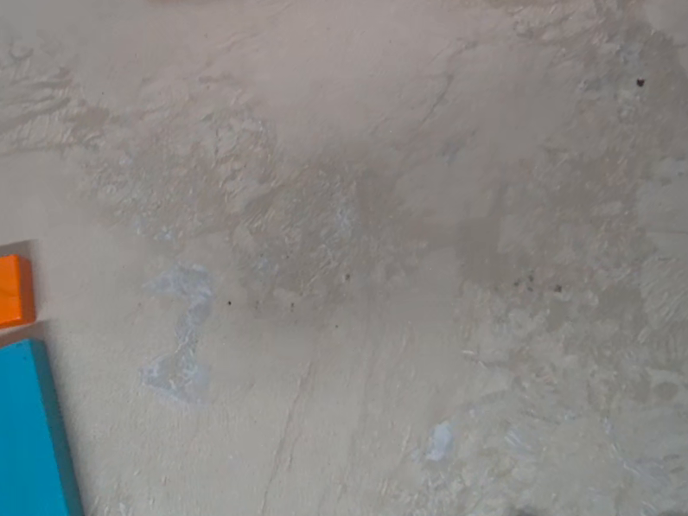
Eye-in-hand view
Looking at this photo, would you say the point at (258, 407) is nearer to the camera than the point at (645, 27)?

yes

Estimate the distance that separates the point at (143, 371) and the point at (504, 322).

15.8 centimetres

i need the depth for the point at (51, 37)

27.7 centimetres

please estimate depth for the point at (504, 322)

26.5 centimetres

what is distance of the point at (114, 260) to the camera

25.6 centimetres

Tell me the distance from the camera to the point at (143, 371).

24.7 centimetres

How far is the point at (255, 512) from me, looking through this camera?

23.9 centimetres

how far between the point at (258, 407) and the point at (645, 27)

24.4 centimetres

